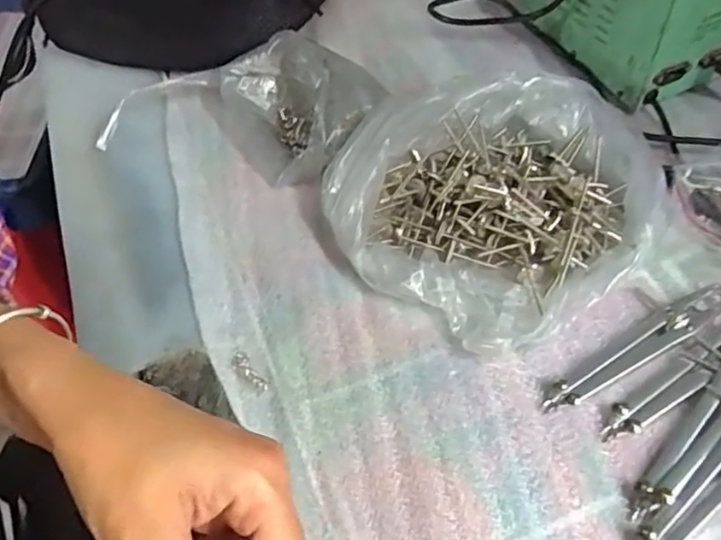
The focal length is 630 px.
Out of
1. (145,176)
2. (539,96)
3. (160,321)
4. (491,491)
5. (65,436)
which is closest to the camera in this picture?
(65,436)

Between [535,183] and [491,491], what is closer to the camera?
[491,491]

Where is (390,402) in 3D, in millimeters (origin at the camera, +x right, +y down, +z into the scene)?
(16, 69, 326)

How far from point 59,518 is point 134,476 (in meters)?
0.203

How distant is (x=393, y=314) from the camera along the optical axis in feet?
1.183

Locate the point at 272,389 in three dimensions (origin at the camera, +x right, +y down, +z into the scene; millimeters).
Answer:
(-47, 64, 337)

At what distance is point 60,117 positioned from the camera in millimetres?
475

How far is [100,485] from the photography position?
0.210 m

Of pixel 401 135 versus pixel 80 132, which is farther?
pixel 80 132

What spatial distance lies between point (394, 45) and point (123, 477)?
41.8cm

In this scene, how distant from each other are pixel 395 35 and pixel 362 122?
15.3 centimetres

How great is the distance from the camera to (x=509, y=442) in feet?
1.016

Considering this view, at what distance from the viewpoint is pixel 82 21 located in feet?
1.692

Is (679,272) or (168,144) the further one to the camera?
(168,144)

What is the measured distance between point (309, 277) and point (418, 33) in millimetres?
261

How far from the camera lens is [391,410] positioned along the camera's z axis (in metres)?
0.324

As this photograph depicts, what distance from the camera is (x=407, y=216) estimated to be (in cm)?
38.5

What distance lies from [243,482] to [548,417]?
0.562 ft

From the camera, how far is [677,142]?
16.48 inches

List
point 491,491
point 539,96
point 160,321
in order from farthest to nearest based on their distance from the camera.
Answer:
point 539,96
point 160,321
point 491,491

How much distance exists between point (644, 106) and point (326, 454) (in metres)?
0.332

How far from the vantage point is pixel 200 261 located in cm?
38.9

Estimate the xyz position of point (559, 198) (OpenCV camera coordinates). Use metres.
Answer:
(0.119, -0.042, 0.372)
